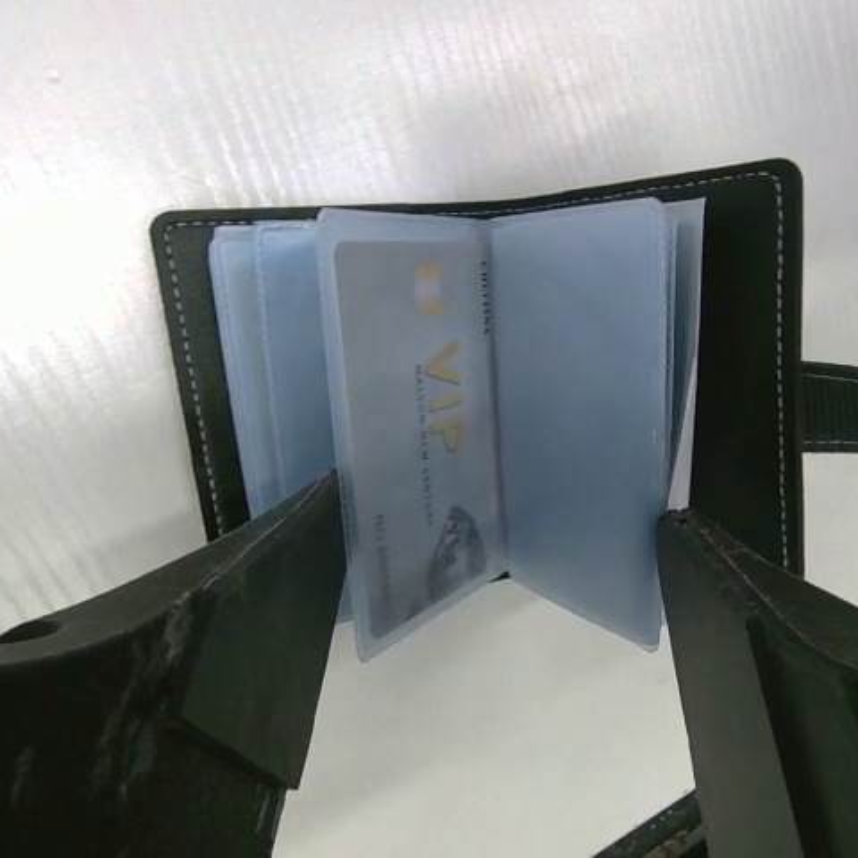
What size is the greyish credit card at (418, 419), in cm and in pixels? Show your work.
Actual size ≈ 8.4 cm
Opposite edges: (408, 241), (429, 609)
Size in pixels = √((429 - 408)² + (609 - 241)²) = 369 px
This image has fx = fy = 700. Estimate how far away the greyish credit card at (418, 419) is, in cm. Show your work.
Distance from the camera = focal length · actual size / size in pixels = 700 · 8.4 / 369 = 15.9 cm
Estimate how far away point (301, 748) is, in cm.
11.6
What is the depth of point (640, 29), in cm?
18.9
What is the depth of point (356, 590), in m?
0.15
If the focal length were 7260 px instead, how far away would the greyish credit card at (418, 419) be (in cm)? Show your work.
Distance from the camera = focal length · actual size / size in pixels = 7260 · 8.4 / 369 = 165.3 cm
